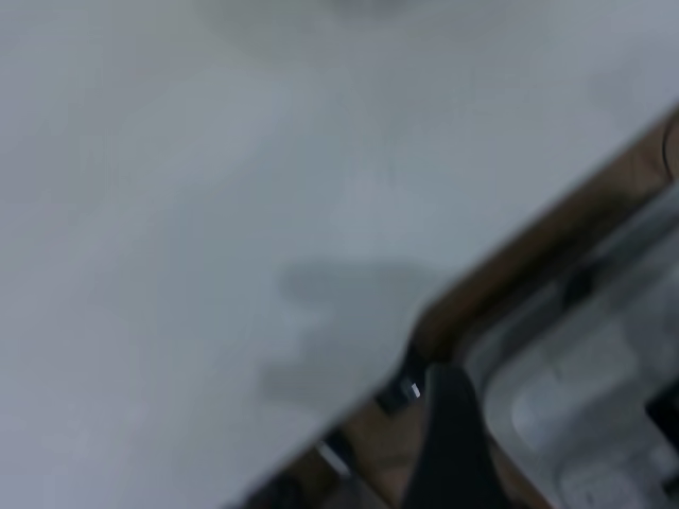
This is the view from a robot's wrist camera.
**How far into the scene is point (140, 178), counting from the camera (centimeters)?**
45.3 cm

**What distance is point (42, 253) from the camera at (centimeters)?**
45.2 cm

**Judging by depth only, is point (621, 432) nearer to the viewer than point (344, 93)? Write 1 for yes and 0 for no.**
0

